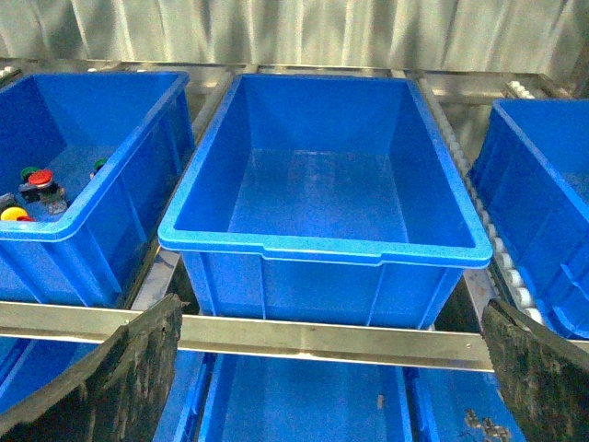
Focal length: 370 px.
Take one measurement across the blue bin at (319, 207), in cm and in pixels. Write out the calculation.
Actual size ≈ 35.1 cm
Edge pixels: (177, 191), (472, 207)
Size in the image = √((472 - 177)² + (207 - 191)²) = 295 px
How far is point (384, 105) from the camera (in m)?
0.755
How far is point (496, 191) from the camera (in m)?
0.621
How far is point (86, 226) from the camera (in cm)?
42.1
